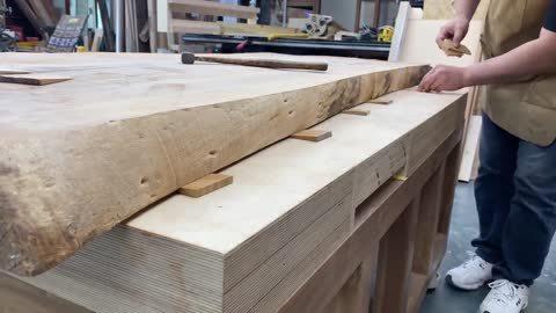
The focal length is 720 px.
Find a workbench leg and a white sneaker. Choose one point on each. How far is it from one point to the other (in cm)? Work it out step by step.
Workbench leg: pixel (429, 224), depth ≈ 294.0 cm
White sneaker: pixel (470, 274), depth ≈ 317.0 cm
Offset in the image plane ≈ 33.5 cm
Depth offset = 317.0 − 294.0 = 23.0 cm
Distance = √(offset in the image plane² + depth offset²) = √(33.5² + 23.0²) = 40.6 cm
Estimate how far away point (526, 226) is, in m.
2.87
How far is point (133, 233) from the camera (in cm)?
154.7
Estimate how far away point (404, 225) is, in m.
2.48
